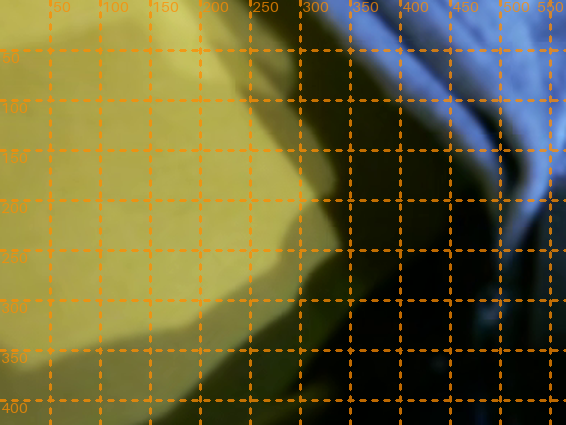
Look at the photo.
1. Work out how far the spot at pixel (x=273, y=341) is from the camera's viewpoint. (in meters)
0.107
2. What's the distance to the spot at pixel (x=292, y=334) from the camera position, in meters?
0.108
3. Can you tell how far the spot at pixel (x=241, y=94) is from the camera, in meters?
0.105
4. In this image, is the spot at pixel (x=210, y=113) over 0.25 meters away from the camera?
no
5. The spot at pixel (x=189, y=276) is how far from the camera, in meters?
0.104
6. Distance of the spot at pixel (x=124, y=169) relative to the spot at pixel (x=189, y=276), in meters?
0.014
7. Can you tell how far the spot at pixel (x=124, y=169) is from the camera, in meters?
0.101
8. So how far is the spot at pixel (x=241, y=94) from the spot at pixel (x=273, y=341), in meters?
0.032
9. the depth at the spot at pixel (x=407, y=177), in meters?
0.108
